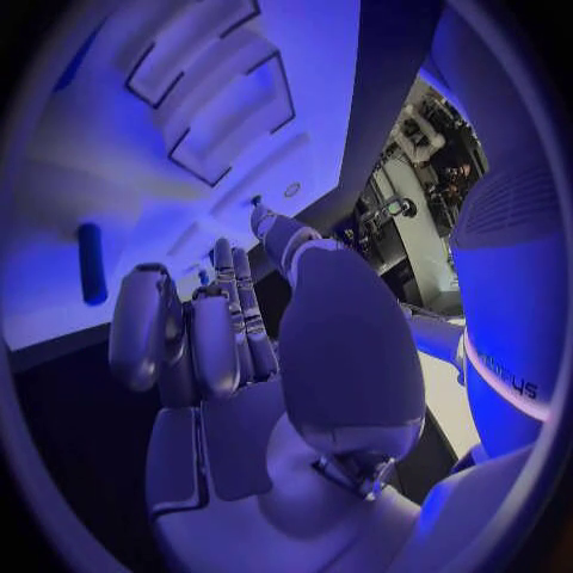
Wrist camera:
<question>Tell me the distance from the viewpoint to the spot at (189, 197). Measure in cm. Tell me briefly.</question>
<answer>Depth: 11.1 centimeters.</answer>
<question>The spot at (221, 229) from the spot at (419, 330), distance? Measure in cm. Tell me briefly.</question>
<answer>I get 53.6 centimeters.</answer>
<question>Nearer to camera: the spot at (419, 330), or the spot at (221, 229)? Tell me briefly.</question>
<answer>The spot at (221, 229) is closer.</answer>
<question>Determine whether the spot at (176, 186) or the spot at (313, 171) is closer to the camera. Tell me briefly.</question>
<answer>It's the spot at (176, 186).</answer>
<question>depth check: the spot at (176, 276) vs the spot at (412, 232), which is farther
Tell me briefly.</question>
<answer>The more distant is the spot at (412, 232).</answer>
<question>Checking: how far is the spot at (189, 197) from the spot at (176, 186)? Measure in cm. Tell me briefly.</question>
<answer>Approximately 1.7 centimeters.</answer>
